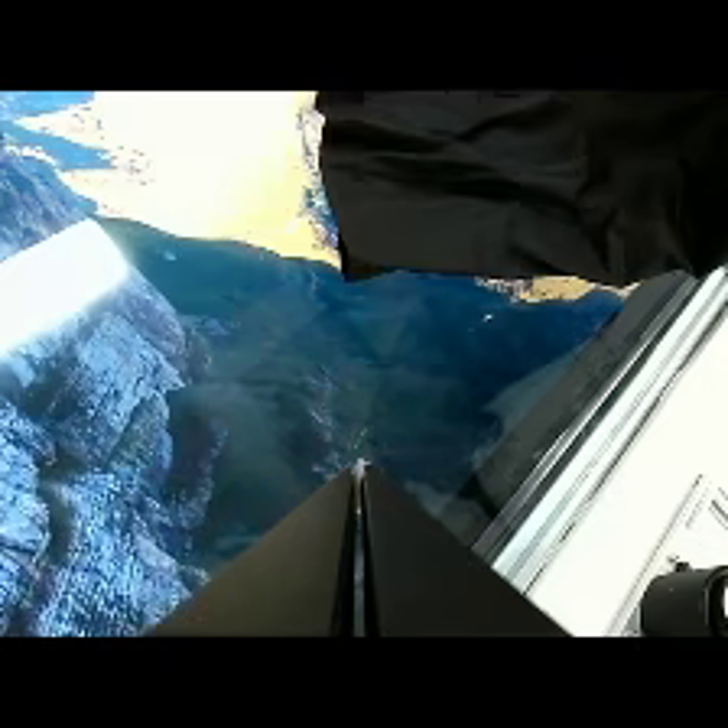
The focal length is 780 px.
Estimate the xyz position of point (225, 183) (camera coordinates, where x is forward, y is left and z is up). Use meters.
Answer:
(0.665, 0.097, 0.165)

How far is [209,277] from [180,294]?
0.03 metres

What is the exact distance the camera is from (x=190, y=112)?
0.67 meters

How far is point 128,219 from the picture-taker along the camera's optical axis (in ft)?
2.01

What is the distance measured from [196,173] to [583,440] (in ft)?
1.43

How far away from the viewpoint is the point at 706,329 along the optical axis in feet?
2.95

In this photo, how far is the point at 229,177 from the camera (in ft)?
2.20

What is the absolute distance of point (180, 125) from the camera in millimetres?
665

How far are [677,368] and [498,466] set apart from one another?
28.9cm

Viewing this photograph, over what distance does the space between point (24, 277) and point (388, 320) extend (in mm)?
301

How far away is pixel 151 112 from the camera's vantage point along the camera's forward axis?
65.7cm

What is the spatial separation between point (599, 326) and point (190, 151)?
449 mm

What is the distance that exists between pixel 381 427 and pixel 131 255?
0.24 metres

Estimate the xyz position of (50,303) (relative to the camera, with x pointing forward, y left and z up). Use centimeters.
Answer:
(56.2, 20.8, 5.3)

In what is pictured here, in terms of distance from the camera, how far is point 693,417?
2.755 ft

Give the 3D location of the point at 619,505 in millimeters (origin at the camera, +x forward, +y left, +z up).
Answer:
(748, -268, -123)

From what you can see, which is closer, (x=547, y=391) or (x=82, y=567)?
(x=82, y=567)

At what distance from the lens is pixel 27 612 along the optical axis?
19.20 inches

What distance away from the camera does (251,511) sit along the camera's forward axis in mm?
578
